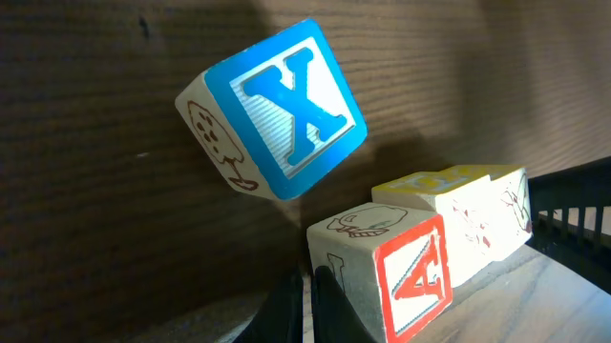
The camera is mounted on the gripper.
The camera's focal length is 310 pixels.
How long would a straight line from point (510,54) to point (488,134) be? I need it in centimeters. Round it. roughly 5 cm
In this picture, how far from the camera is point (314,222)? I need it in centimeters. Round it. Its depth is about 11 cm.
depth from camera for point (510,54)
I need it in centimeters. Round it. Somewhere near 17 cm.
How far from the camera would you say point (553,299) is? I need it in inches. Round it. Approximately 8 in.
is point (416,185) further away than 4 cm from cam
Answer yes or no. yes
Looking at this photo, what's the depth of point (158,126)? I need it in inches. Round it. I'd say 3 in.
